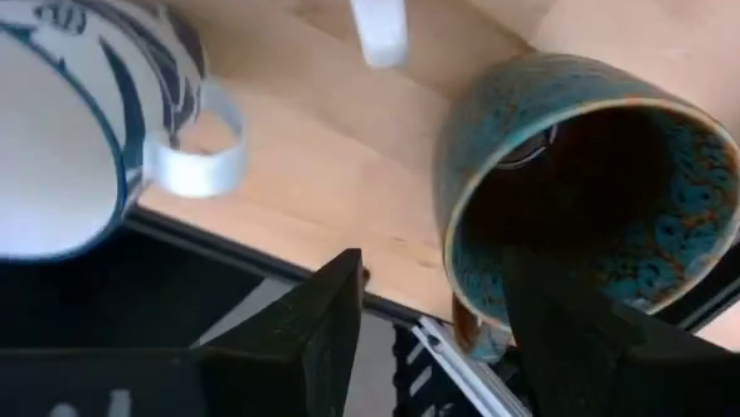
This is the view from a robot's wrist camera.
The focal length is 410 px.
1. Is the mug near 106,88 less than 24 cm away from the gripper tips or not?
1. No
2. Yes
2
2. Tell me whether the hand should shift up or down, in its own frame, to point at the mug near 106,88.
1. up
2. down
1
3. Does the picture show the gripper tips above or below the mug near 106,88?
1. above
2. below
2
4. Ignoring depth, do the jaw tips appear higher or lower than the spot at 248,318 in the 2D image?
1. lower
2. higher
2
